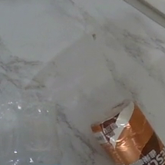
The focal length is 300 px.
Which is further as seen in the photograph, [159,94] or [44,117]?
[159,94]

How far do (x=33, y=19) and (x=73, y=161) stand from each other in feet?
0.609

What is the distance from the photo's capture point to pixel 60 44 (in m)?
0.395

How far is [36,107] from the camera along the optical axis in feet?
1.149

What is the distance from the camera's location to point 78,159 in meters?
0.343

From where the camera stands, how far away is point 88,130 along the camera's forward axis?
36.1cm

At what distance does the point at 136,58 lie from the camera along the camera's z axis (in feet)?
1.408

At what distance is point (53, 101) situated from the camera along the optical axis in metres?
0.360

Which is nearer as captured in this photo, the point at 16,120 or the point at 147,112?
the point at 16,120

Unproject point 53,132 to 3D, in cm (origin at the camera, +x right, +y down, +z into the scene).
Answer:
(-3.2, 5.6, 34.5)

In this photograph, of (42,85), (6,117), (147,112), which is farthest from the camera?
(147,112)

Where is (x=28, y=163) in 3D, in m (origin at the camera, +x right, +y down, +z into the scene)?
(-0.055, 0.085, 0.320)

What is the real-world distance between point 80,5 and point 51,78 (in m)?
0.125

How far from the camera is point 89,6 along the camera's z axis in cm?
43.8

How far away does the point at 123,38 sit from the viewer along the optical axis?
1.429ft

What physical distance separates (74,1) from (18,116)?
0.616 ft

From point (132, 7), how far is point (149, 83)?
131 mm
